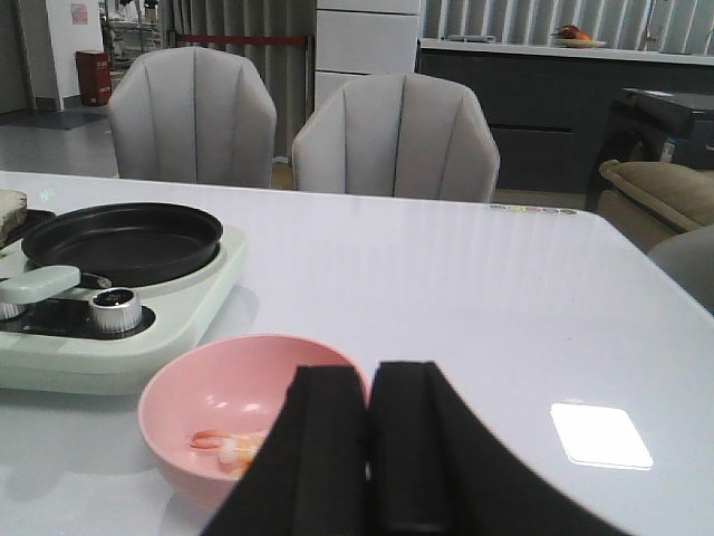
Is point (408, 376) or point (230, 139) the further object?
point (230, 139)

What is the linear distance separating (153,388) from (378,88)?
1.13m

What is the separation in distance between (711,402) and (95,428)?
468 mm

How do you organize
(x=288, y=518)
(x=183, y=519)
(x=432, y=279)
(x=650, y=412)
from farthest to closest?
(x=432, y=279)
(x=650, y=412)
(x=183, y=519)
(x=288, y=518)

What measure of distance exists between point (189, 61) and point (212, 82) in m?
0.10

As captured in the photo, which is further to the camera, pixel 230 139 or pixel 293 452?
pixel 230 139

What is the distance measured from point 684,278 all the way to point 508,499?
0.73 meters

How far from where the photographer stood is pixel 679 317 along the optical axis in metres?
0.58

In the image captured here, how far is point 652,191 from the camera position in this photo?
1.42 metres

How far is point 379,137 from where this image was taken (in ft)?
4.39

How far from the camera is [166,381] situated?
0.34 m

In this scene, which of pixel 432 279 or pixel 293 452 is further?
pixel 432 279

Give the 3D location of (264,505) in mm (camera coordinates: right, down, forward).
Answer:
(-11, 32, 70)

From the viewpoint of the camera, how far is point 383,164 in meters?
1.35

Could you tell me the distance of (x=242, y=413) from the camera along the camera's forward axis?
0.37 meters

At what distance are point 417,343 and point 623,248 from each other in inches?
16.08

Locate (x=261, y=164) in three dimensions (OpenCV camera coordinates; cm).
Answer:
(-28.7, -28.1, 170.6)

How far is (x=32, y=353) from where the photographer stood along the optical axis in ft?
1.16

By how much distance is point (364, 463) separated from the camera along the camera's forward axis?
8.2cm

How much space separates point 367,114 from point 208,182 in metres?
0.70

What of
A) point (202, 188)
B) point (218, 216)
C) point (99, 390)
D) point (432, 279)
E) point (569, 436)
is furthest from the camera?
point (202, 188)

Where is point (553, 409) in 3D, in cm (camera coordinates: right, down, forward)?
(15.4, 11.8, 42.6)

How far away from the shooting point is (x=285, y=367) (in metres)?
0.38
